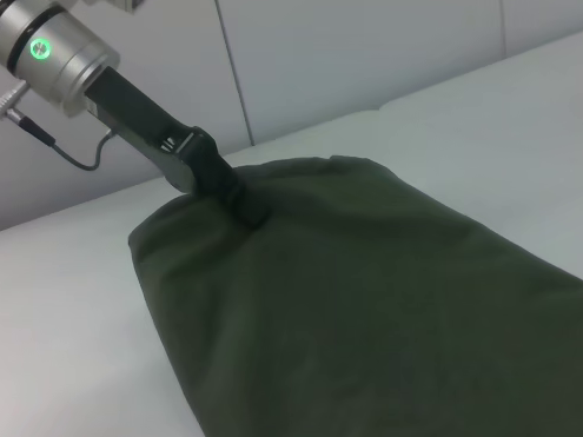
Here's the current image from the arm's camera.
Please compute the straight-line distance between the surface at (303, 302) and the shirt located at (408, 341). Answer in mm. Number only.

83

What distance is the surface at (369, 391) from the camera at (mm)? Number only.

373

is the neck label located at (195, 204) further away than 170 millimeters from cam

not visible

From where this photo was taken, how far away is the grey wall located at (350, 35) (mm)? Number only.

896

